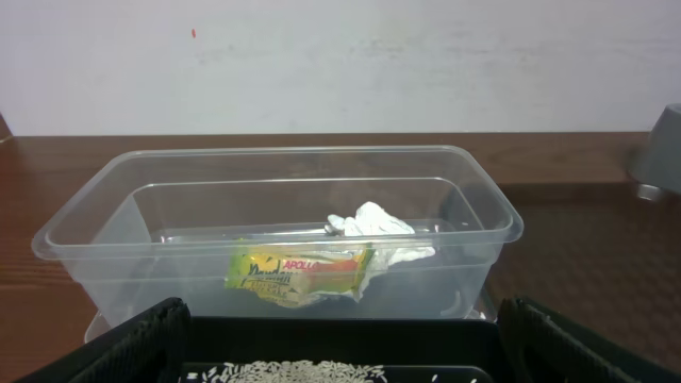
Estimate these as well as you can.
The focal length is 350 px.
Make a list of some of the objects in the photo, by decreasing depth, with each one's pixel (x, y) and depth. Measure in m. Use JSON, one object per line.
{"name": "clear plastic container", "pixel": [149, 228], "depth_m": 0.337}
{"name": "white crumpled tissue", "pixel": [370, 219], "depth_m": 0.333}
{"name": "black tray", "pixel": [462, 351], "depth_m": 0.243}

